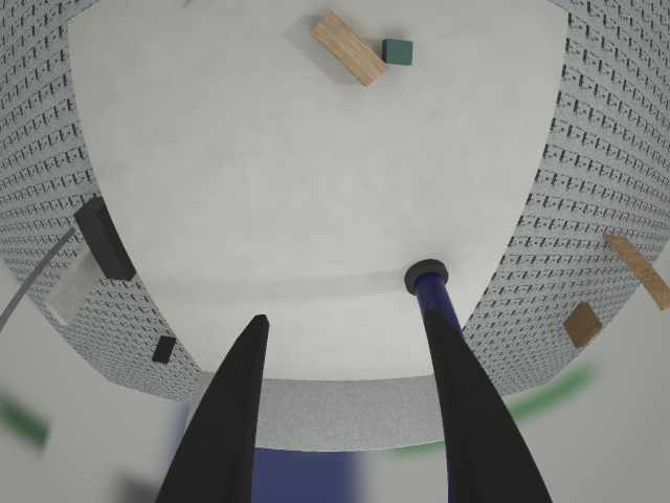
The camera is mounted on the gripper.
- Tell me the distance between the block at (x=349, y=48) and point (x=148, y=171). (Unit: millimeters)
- approximately 364 millimeters
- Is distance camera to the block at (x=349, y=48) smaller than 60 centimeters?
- yes
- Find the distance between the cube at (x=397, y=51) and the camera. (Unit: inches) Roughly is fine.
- approximately 10 inches
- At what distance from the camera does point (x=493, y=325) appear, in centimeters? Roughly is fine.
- approximately 217 centimeters
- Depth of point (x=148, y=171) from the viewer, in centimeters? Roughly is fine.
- approximately 36 centimeters
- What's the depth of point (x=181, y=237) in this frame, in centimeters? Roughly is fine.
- approximately 45 centimeters
